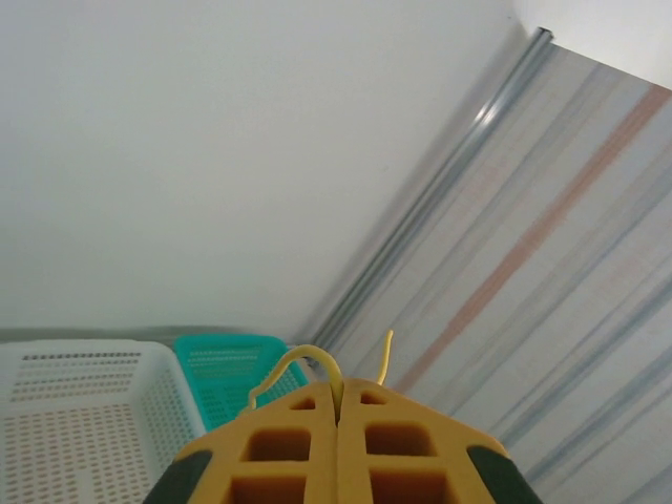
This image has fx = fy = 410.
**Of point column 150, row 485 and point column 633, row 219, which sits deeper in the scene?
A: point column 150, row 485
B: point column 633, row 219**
B: point column 633, row 219

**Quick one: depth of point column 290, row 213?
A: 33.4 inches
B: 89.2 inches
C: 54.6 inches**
A: 33.4 inches

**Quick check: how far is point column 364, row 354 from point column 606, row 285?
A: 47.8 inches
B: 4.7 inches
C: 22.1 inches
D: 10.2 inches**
C: 22.1 inches

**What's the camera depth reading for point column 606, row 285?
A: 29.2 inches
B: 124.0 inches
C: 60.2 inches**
A: 29.2 inches

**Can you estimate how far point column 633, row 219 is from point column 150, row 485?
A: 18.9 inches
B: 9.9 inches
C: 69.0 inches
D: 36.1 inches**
D: 36.1 inches

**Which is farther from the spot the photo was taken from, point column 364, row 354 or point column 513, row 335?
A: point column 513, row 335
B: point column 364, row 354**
B: point column 364, row 354

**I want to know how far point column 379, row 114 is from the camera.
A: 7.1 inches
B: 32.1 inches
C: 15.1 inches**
B: 32.1 inches

